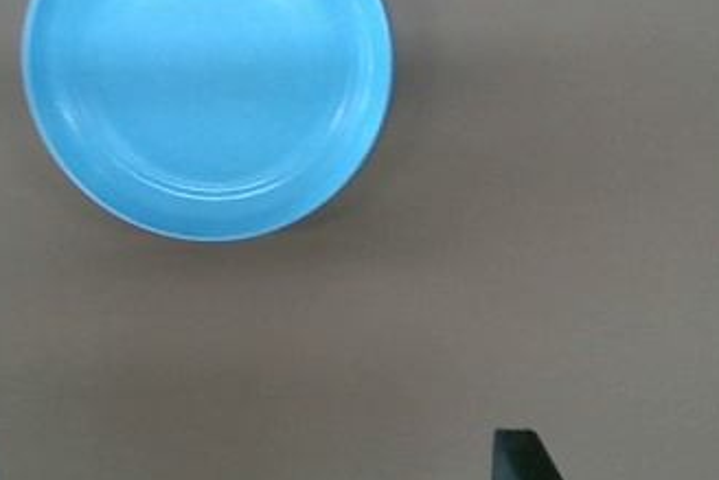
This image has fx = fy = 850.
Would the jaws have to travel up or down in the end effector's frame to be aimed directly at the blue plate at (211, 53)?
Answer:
Shift up.
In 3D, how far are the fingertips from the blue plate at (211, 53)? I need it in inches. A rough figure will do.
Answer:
I estimate 13 inches.
